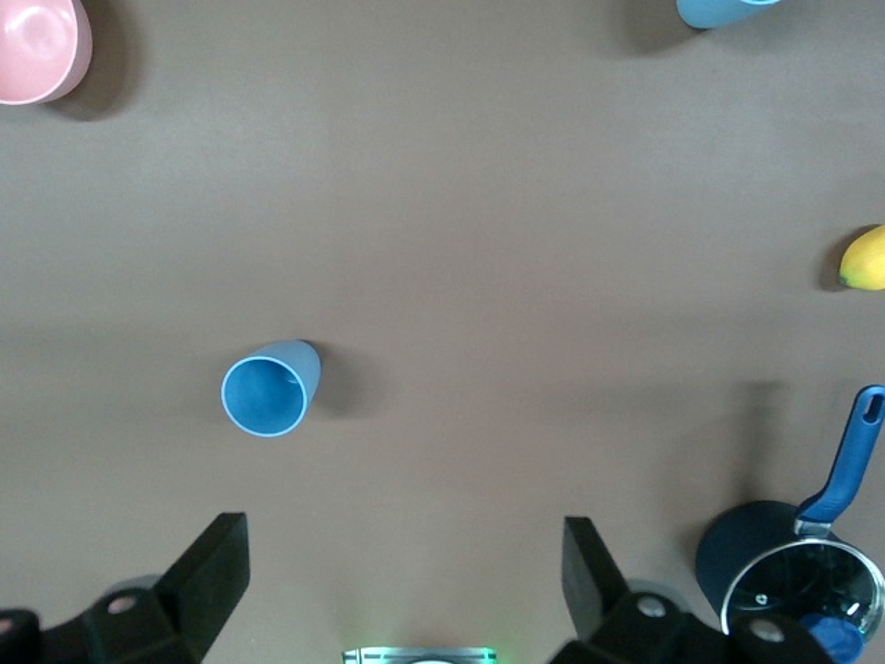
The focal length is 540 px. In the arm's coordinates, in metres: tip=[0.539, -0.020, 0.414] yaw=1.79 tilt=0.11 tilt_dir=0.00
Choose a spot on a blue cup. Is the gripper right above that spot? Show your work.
Blue cup: pixel (268, 388)
Where the gripper would land: (440, 304)
Error right in the picture ≈ -0.180 m
Error up in the picture ≈ -0.080 m
Picture right, in the arm's axes = (cos(yaw), sin(yaw)) = (cos(1.79), sin(1.79)) = (-0.217, 0.976)
Picture up, in the arm's axes = (-sin(yaw), cos(yaw)) = (-0.976, -0.217)
Move = error right × picture right + error up × picture up = -0.180 × (-0.217, 0.976) + (-0.080) × (-0.976, -0.217) = (0.117, -0.158) m
New position = tip + move = (0.539, -0.020) + (0.117, -0.158) = (0.656, -0.178) m
Distance to move = √(0.117² + (-0.158)²) = 0.197 m
Lined up (within 0.02 m)? 0.197 ≥ 0.02, so no
